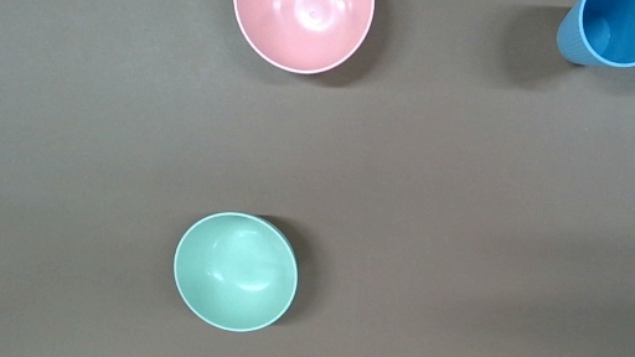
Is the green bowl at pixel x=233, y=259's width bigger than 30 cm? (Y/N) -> N
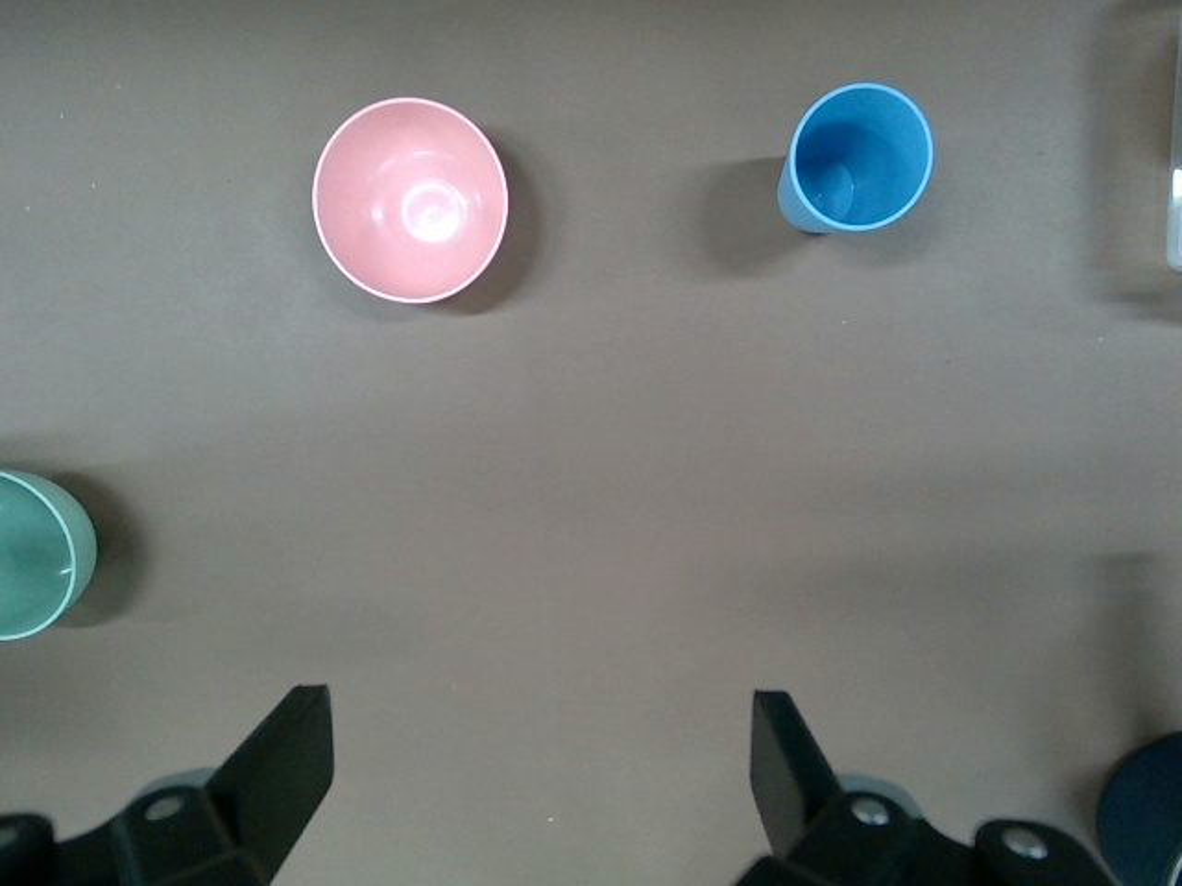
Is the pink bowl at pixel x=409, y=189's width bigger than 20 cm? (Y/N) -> N
